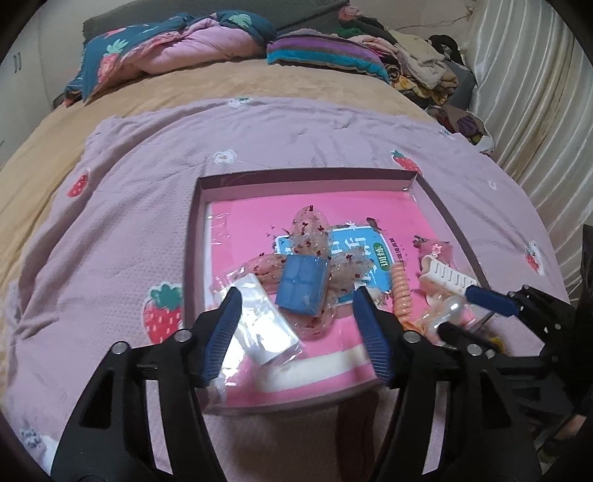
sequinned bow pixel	(307, 229)
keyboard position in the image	No keyboard in this image
